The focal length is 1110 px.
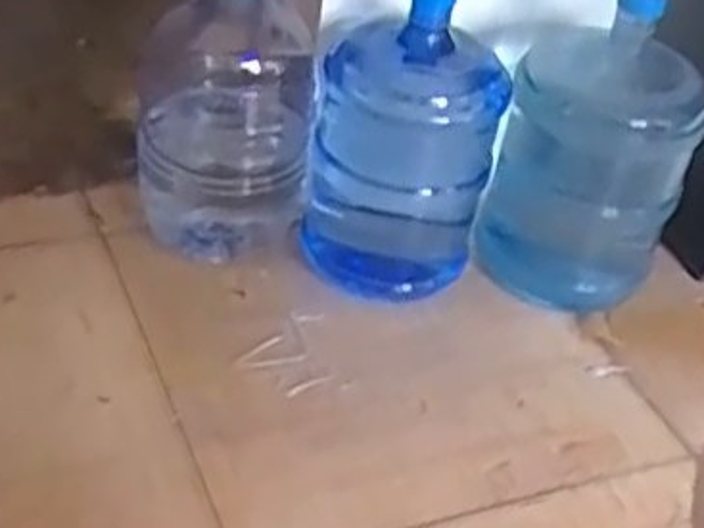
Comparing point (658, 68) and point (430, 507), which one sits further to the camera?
point (658, 68)

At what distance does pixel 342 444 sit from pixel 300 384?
0.104 metres

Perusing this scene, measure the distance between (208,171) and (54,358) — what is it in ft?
1.104

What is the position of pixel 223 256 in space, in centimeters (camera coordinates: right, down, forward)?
(-18.0, -1.1, 153.9)

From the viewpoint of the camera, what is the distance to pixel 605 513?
1288mm

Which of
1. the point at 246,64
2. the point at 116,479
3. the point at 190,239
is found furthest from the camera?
the point at 190,239

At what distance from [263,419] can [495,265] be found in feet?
1.426

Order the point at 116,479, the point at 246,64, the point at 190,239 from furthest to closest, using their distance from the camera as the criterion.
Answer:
the point at 190,239 → the point at 246,64 → the point at 116,479

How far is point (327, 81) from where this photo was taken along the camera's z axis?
1428mm

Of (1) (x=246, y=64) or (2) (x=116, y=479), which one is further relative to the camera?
(1) (x=246, y=64)

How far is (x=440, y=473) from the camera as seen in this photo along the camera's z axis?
130.9 cm

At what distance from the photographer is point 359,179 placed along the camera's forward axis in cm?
146.3

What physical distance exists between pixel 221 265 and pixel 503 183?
42.2 centimetres

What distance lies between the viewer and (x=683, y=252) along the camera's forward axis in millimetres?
1662

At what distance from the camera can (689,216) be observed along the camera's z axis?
5.315 ft

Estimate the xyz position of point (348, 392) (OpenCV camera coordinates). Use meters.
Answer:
(-0.005, 0.161, 1.396)

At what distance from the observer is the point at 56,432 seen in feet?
4.078

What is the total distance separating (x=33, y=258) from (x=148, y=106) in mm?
267

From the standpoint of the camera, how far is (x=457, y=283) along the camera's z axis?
1549 mm

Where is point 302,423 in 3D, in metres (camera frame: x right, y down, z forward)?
(-0.061, 0.193, 1.349)

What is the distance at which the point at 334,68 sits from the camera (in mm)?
1444

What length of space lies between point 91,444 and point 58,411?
0.062 m

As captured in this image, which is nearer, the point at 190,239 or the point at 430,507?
the point at 430,507
